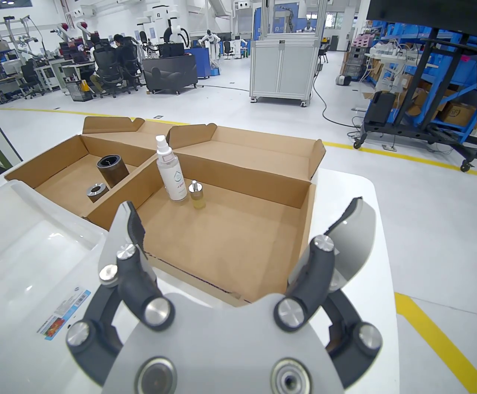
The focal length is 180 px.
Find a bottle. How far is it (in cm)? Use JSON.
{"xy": [168, 162], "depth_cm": 32.2}
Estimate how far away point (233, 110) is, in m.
2.75
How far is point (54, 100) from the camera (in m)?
3.99
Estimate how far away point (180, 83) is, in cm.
362.2
